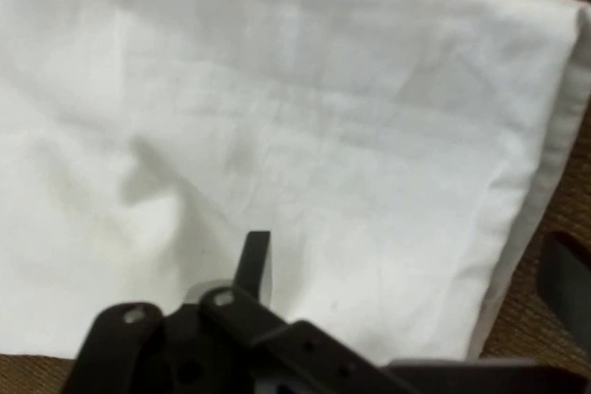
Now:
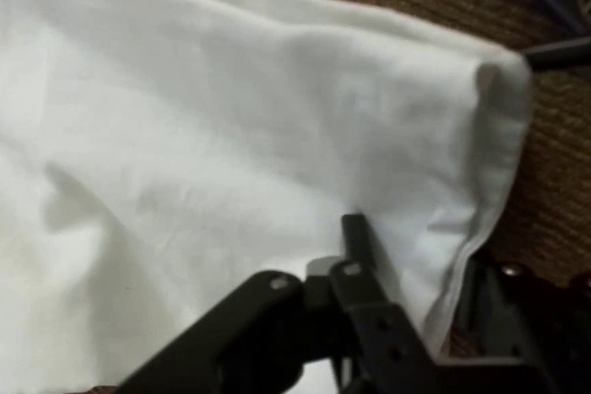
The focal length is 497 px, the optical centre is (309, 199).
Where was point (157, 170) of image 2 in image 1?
[238, 139]
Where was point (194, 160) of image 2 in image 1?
[274, 128]
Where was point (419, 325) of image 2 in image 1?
[494, 255]
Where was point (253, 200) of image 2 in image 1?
[333, 160]
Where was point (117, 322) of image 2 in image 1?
[202, 282]
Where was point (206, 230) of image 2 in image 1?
[285, 191]
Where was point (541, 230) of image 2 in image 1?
[589, 168]
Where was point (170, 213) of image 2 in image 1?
[251, 178]
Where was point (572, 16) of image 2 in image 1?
out of view
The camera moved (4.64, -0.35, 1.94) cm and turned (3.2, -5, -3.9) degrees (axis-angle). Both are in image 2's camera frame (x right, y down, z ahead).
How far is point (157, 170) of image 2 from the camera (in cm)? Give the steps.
Match in image 1: (238, 139)
Lens distortion: small
Without the rotation = (238, 139) rotated by (-3.2, 5, 3.9) degrees = (285, 164)
Shift in x = 285 − 157 = 128 px
Pixels from centre = 285 − 309 = -24 px
Depth = (focal length × move right − pixels from centre × move ahead) ÷ shift = (497 × 4.64 − (-24) × 1.94) ÷ 128 = (2306.08 − (-46.56)) ÷ 128 = 2352.64 ÷ 128 = 18.4 cm
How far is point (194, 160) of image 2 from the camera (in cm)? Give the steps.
Match in image 1: (274, 128)
Lens distortion: small
Without the rotation = (274, 128) rotated by (-3.2, 5, 3.9) degrees = (321, 156)
Shift in x = 321 − 194 = 127 px
Pixels from centre = 321 − 309 = 12 px
Depth = (focal length × move right − pixels from centre × move ahead) ÷ shift = (497 × 4.64 − 12 × 1.94) ÷ 127 = (2306.08 − 23.28) ÷ 127 = 2282.8 ÷ 127 = 18.0 cm
